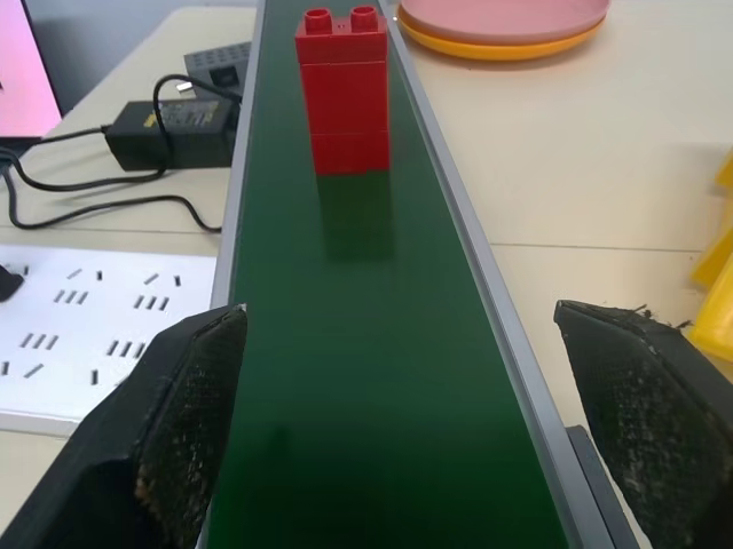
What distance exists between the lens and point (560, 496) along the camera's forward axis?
0.351 feet

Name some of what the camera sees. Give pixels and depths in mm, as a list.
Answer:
- red block (343, 92): 179 mm

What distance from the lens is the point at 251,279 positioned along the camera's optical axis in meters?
0.16

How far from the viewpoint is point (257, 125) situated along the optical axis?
237 mm

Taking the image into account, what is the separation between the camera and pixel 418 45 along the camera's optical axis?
1.517ft

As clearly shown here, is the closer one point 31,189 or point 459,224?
point 459,224

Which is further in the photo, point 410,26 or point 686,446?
point 410,26

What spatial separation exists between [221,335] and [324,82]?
0.419ft

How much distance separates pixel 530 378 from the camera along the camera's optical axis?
127 millimetres

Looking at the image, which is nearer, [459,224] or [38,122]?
[459,224]

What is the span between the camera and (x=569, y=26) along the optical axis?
15.54 inches

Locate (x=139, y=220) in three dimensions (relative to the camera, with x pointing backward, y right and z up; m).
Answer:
(-0.302, -0.151, 0.037)

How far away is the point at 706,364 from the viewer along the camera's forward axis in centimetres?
6.6

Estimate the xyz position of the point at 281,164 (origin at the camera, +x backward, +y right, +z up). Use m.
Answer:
(-0.212, -0.040, 0.052)

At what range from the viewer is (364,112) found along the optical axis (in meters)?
0.18

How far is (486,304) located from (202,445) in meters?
0.10

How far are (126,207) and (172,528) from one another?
0.973ft

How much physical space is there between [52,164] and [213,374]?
1.215 ft
